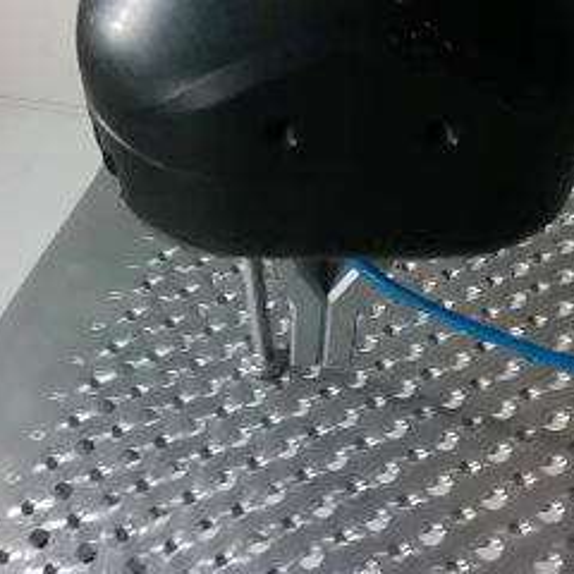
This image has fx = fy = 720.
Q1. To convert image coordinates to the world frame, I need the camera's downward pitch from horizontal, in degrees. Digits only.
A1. 49

